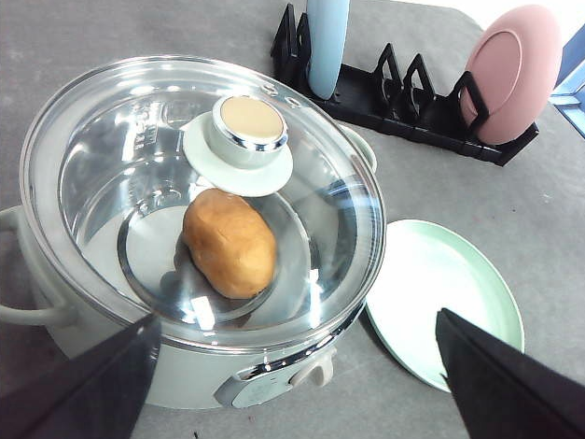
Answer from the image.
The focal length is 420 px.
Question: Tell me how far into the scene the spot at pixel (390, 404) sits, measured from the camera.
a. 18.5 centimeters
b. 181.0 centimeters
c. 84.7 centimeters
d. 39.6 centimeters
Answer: d.

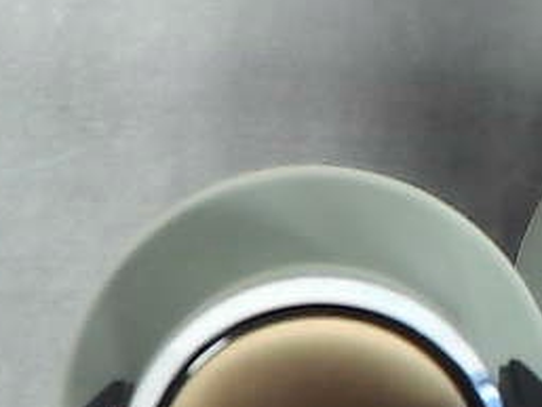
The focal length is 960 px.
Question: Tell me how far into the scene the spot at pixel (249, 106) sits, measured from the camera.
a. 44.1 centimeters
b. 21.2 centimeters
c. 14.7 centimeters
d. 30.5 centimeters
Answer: a.

